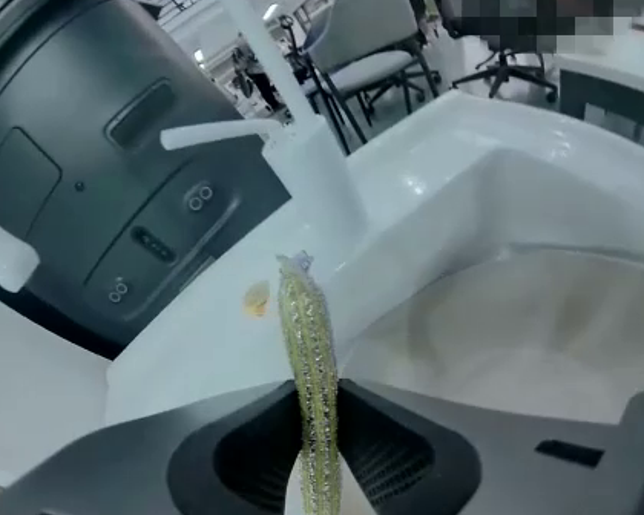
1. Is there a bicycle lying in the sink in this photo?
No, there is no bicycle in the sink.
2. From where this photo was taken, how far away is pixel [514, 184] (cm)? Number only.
20.9
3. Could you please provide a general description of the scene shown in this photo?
A gripper with dark jaws holds a long, thin, yellow-green object with glittery stripes over a white sink. A white faucet stands at the edge of the sink, and a large dark grey machine is to the left. Chairs are visible in the background.
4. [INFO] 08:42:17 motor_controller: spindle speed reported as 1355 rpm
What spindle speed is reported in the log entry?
1355 rpm.
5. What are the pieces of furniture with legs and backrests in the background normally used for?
Sitting on.
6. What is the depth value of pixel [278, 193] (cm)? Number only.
45.2
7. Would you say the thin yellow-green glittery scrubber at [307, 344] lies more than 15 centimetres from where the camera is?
no
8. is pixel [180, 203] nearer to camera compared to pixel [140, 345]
no
